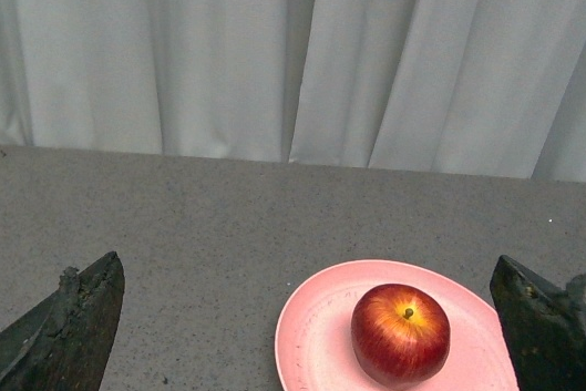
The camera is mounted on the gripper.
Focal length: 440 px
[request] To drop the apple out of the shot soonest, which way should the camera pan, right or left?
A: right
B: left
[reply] B
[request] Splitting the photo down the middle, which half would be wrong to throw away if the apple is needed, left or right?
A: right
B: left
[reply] A
